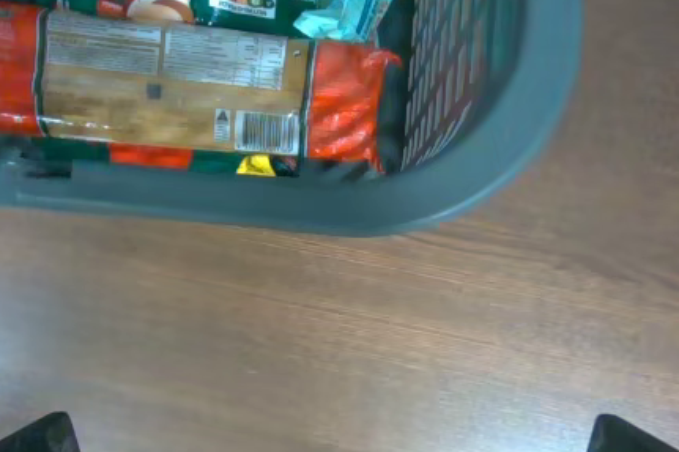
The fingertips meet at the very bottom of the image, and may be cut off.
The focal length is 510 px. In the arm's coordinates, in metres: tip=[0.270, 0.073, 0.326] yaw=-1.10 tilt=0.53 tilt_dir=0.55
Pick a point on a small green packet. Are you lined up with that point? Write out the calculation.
Small green packet: at (249, 0)
Spot straight below the gripper: (355, 333)
Error right in the image: about -0.073 m
Error up in the image: about 0.237 m
Image right, in the arm's axes = (cos(yaw), sin(yaw)) = (cos(-1.10), sin(-1.10)) = (0.454, -0.891)
Image up, in the arm's axes = (-sin(yaw), cos(yaw)) = (0.891, 0.454)
Move = error right * image right + error up * image up = -0.073 * (0.454, -0.891) + 0.237 * (0.891, 0.454) = (0.178, 0.173) m
Target = tip + move = (0.270, 0.073) + (0.178, 0.173) = (0.448, 0.246) m
Length of the move = sqrt(0.178^2 + 0.173^2) = 0.248 m
Lined up (within 0.02 m)? 0.248 >= 0.02, so no
